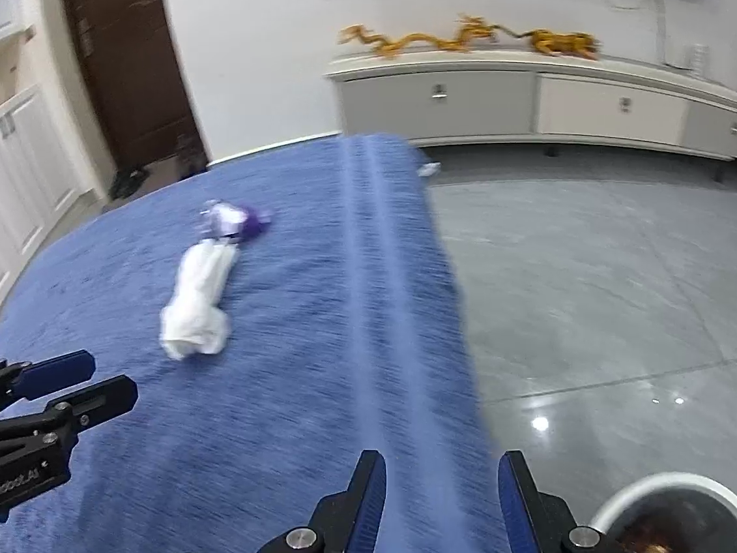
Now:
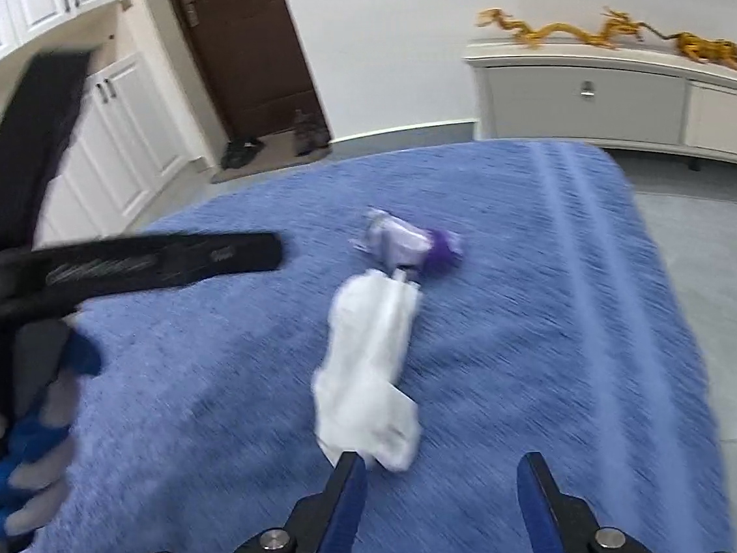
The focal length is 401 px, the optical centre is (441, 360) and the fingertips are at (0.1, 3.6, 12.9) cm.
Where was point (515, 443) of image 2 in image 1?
[287, 329]
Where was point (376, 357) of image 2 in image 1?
[200, 287]
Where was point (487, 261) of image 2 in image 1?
[288, 226]
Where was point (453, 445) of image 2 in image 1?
[248, 337]
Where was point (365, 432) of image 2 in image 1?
[188, 329]
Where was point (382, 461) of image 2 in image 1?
[199, 349]
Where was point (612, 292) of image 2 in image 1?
[373, 229]
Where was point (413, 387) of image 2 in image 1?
[228, 309]
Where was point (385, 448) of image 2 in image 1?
[202, 342]
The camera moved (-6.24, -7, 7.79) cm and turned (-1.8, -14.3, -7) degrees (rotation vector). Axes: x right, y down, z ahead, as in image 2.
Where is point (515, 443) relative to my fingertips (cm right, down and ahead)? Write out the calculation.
Match in image 1: (287, 329)
Lens distortion: small
With the camera's turn undone = (287, 329) rotated by (1.8, 14.3, 7) degrees = (399, 307)
Parallax in y = 307 - 443 = -136 px
Pixels from centre = 307 - 360 = -53 px
Depth = (focal length * move down - pixels from centre * move ahead) / parallax = (401 * (-7) - (-53) * 7.79) / (-136) = (-2807 - (-412.87)) / (-136) = -2394.13 / (-136) = 17.6 cm
Right of the camera: about 3.3 cm
Down from the camera: about 3.8 cm
From the fingertips = (right, down, depth) - fingertips = (3.3, 3.8, 17.6) - (0.1, 3.6, 12.9) = (3.2, 0.2, 4.7) cm
Would the fingertips close on that exact spot? no
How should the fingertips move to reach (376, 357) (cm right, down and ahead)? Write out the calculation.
Match in image 1: (200, 287)
Lens distortion: too large to triangulate
Depth by eye: about 18.3 cm
Right of the camera = (x - centre x) * depth / focal length = (376 - 441) * 18.3 / 401 = -3.0 cm
Down from the camera = (y - centre y) * depth / focal length = (357 - 360) * 18.3 / 401 = -0.1 cm
From the fingertips = (right, down, depth) - fingertips = (-3.0, -0.1, 18.3) - (0.1, 3.6, 12.9) = (-3.1, -3.7, 5.4) cm
Would the fingertips close on that exact spot? no
